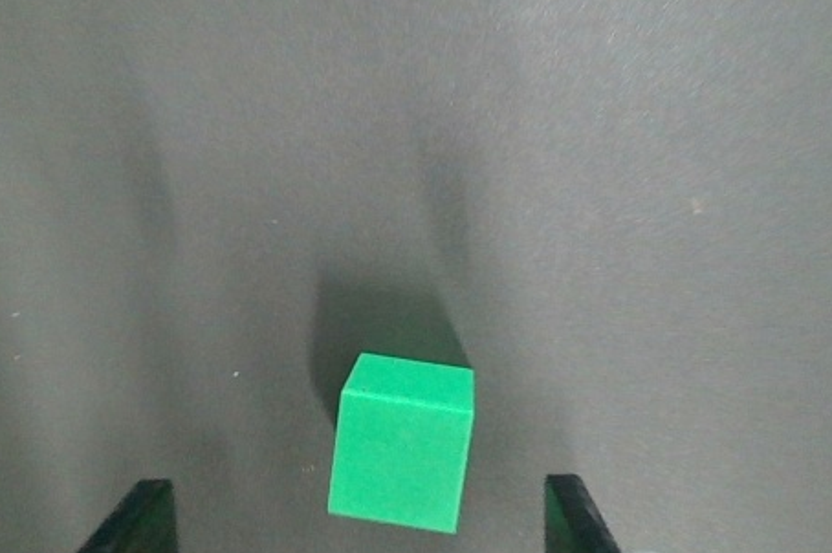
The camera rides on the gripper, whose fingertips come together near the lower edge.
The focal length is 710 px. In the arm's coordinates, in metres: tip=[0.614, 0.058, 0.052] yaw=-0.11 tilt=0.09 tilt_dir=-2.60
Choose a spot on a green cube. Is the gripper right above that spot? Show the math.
Green cube: at (402, 442)
Where the gripper would land: (374, 485)
Error right in the picture ≈ 0.008 m
Error up in the picture ≈ 0.012 m
Picture right, in the arm's axes = (cos(yaw), sin(yaw)) = (cos(-0.11), sin(-0.11)) = (0.994, -0.110)
Picture up, in the arm's axes = (-sin(yaw), cos(yaw)) = (0.110, 0.994)
Move = error right * picture right + error up * picture up = 0.008 * (0.994, -0.110) + 0.012 * (0.110, 0.994) = (0.009, 0.011) m
Goal = tip + move = (0.614, 0.058) + (0.009, 0.011) = (0.623, 0.069) m
Length of the move = sqrt(0.009^2 + 0.011^2) = 0.014 m
Lined up (within 0.02 m)? 0.014 < 0.02, so yes
